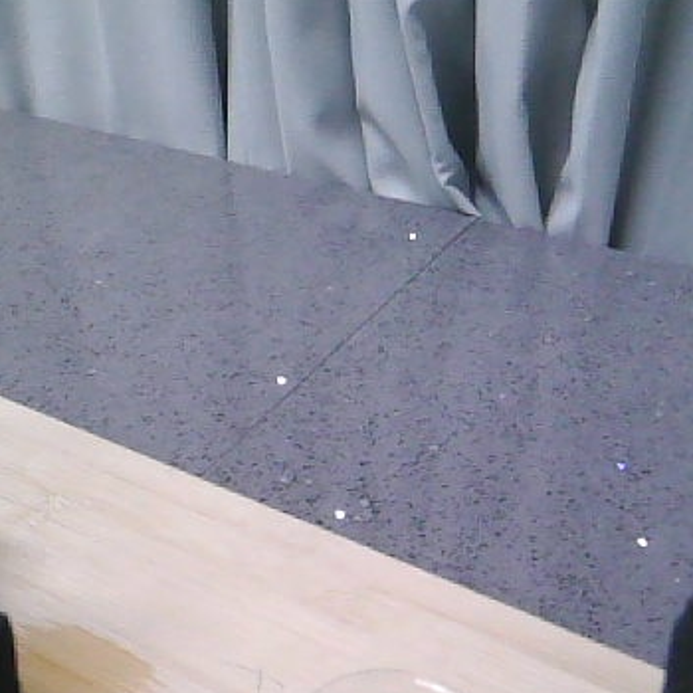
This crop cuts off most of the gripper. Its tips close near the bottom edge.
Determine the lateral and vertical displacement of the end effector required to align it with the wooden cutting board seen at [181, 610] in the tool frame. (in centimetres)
left 5.6 cm, down 10.7 cm
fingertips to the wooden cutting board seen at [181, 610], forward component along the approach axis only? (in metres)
0.185 m
